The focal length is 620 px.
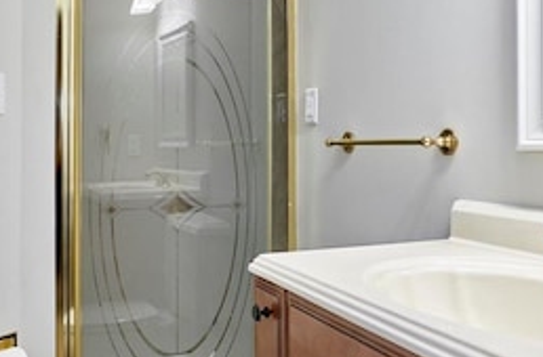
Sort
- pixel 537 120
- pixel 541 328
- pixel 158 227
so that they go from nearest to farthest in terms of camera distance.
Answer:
1. pixel 541 328
2. pixel 537 120
3. pixel 158 227

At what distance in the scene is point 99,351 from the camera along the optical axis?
6.54ft

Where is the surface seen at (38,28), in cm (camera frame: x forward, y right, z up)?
(173, -69, 44)

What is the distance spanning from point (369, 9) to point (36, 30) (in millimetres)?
976

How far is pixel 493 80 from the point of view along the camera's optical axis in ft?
4.66

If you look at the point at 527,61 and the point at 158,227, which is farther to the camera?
the point at 158,227

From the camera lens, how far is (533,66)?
131 centimetres

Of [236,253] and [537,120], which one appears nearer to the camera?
[537,120]

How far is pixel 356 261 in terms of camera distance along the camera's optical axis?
1154mm

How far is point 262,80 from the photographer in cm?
224

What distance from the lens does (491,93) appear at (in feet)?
4.69

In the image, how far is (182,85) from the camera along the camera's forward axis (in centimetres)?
208

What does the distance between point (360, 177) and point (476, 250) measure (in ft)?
2.01

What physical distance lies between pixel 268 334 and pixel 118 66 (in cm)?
116

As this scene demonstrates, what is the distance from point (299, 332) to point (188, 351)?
3.96ft

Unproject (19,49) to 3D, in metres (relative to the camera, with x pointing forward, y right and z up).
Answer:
(1.69, -0.73, 0.37)

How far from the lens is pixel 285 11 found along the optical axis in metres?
2.24

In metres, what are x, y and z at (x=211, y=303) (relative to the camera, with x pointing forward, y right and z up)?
(2.20, -0.22, -0.45)

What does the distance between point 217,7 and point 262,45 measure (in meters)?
0.21

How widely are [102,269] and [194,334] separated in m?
0.43

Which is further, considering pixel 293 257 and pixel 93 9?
pixel 93 9

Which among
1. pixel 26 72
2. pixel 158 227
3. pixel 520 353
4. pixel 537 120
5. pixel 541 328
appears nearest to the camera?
pixel 520 353

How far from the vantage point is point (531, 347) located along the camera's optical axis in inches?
27.4
